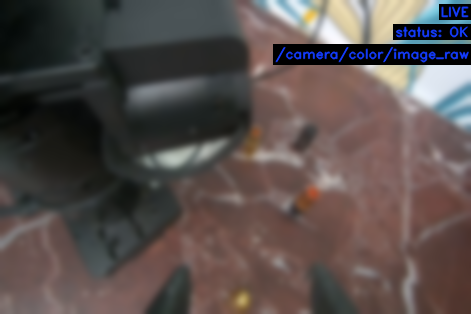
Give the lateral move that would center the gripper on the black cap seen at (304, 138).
8 cm right
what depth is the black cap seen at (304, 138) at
37 cm
